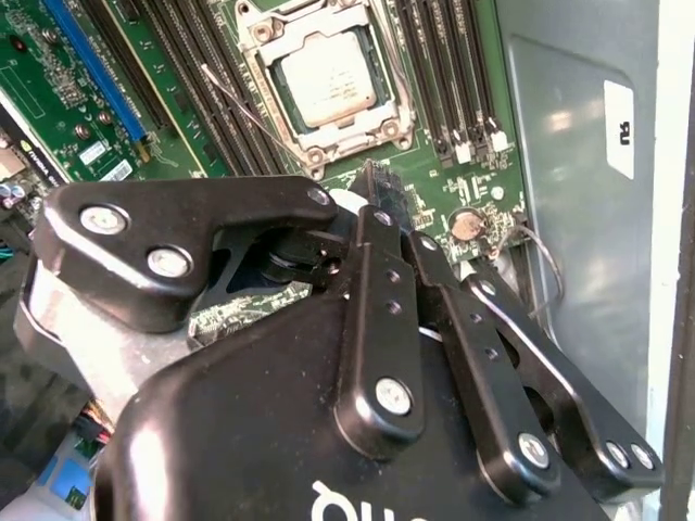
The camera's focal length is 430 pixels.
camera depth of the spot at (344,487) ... 60 millimetres
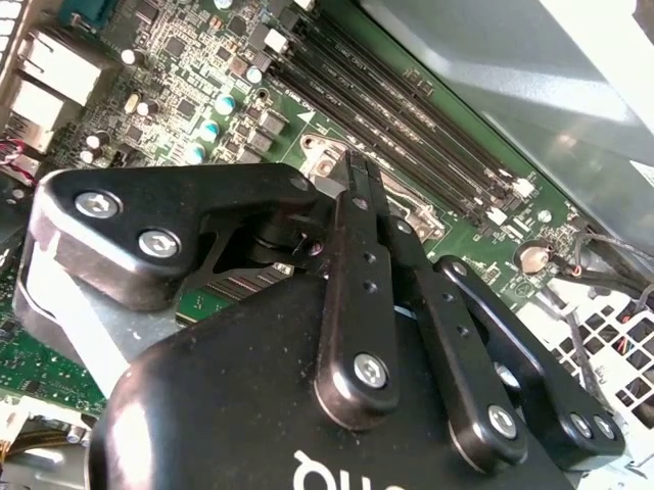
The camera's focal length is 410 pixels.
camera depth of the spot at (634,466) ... 254 millimetres
